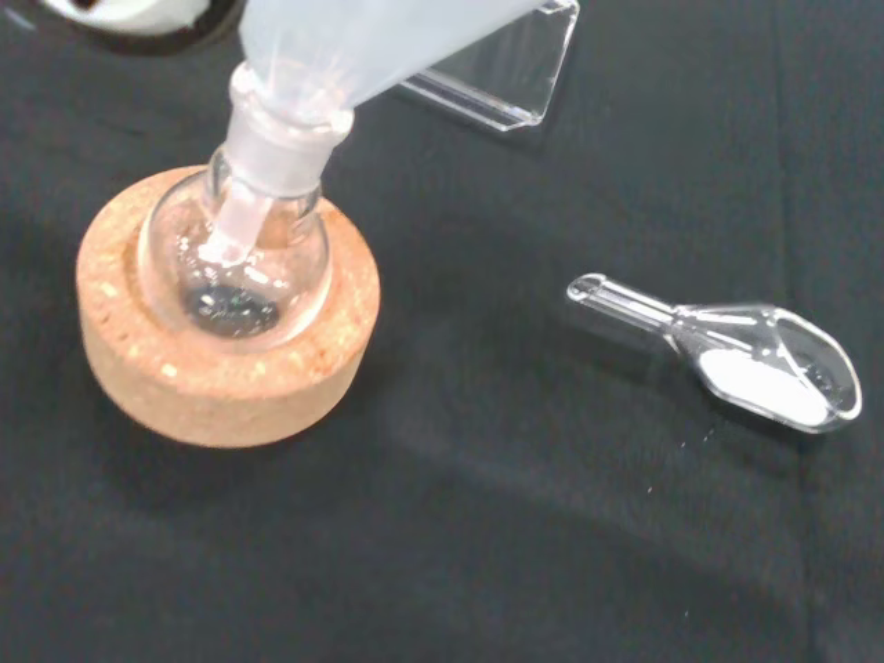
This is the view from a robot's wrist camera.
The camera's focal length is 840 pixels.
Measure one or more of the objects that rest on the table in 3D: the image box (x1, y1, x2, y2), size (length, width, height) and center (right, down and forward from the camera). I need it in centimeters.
1. glass weighing funnel: [568, 273, 862, 434], [10.4, 2.9, 2.7], [9.3, 0.7, 28.6] cm

